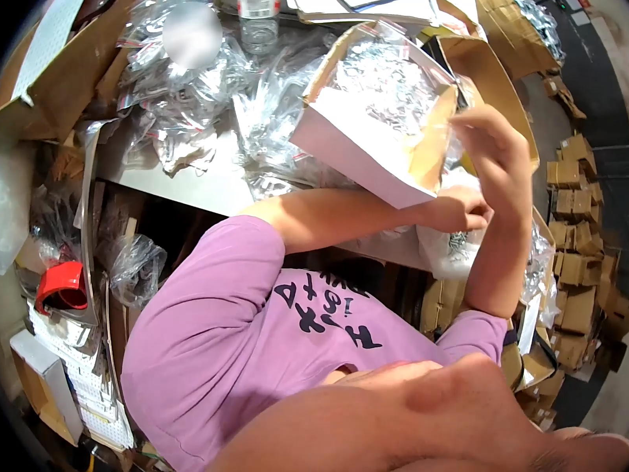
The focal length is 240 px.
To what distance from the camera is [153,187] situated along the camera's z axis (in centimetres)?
32.2

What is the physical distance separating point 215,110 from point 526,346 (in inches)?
38.90

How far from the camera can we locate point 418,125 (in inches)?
11.64

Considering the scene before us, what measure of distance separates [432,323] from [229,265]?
617mm

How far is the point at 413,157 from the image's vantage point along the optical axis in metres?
0.286

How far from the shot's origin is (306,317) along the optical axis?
0.267 m

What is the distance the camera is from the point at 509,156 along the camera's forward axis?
152mm

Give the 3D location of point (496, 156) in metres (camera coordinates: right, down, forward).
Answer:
(0.164, -0.074, 0.166)

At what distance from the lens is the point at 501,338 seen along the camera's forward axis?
0.245 meters

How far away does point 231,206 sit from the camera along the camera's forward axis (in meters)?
0.354

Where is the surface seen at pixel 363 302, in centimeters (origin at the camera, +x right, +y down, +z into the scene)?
(7.0, 9.7, 33.9)

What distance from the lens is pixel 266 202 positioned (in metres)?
0.293

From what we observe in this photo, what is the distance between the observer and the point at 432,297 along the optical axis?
0.617 meters

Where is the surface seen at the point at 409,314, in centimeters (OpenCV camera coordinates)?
(30.7, 25.7, 71.7)
